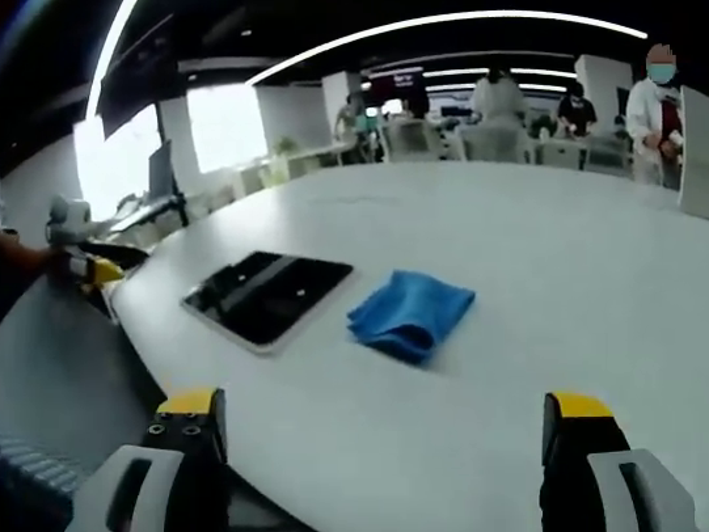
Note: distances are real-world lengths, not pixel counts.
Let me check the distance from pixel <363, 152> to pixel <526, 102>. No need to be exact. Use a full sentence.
Between pixel <363, 152> and pixel <526, 102>, the distance is 285 cm.
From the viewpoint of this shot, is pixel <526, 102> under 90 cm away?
no
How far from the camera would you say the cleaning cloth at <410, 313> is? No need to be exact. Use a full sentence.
The cleaning cloth at <410, 313> sits 21 cm from the camera.
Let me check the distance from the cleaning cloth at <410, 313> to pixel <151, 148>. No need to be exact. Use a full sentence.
The distance from the cleaning cloth at <410, 313> to pixel <151, 148> is 495 cm.
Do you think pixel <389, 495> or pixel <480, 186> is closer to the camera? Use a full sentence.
In this photo, of pixel <389, 495> and pixel <480, 186>, the one closer to the camera is pixel <389, 495>.
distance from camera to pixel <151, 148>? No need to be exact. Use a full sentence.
From the viewpoint of this photo, pixel <151, 148> is 328 cm away.
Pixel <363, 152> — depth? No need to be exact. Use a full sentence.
The camera sees pixel <363, 152> at a depth of 422 cm.
